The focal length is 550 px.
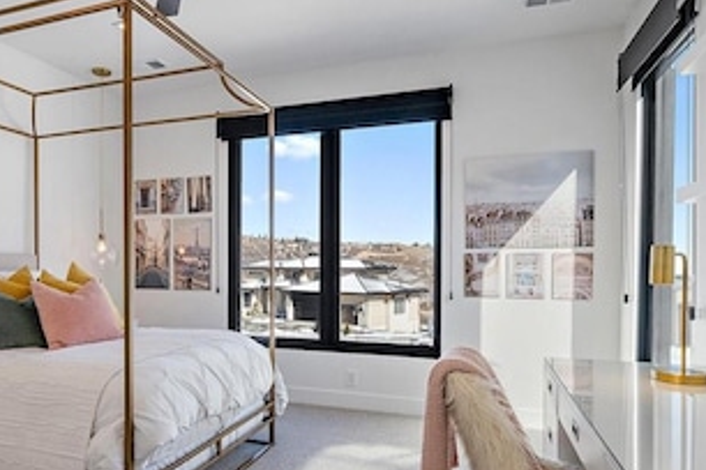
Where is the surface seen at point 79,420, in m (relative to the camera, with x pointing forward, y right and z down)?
(2.04, -1.12, 0.75)

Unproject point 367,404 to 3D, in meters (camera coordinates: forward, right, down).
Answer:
(4.34, 0.08, 1.37)

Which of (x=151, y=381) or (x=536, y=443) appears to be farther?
(x=536, y=443)

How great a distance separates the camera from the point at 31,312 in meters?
2.85

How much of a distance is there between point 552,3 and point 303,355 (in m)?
3.07

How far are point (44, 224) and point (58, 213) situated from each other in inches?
7.1

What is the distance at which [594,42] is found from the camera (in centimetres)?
412

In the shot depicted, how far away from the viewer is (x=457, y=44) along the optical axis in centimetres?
426

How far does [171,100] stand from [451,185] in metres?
2.63

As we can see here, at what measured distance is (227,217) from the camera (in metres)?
4.76

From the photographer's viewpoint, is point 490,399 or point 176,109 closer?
point 490,399

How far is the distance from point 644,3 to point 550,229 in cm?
148

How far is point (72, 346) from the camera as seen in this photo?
2774 mm

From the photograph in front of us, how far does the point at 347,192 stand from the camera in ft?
15.1

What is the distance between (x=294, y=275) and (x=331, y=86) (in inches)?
63.4

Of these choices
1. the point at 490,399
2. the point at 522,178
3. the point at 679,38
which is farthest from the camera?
the point at 522,178

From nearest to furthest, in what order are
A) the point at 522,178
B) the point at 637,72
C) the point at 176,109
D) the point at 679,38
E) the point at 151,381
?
the point at 151,381 < the point at 679,38 < the point at 637,72 < the point at 522,178 < the point at 176,109

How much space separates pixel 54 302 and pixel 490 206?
305 centimetres

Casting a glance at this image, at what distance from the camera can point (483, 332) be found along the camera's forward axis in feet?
13.8

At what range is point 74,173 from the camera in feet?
15.1

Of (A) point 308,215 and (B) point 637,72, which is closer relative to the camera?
(B) point 637,72

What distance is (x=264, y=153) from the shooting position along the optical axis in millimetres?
4765

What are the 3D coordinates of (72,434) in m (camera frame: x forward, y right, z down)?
(2.04, -1.14, 0.81)
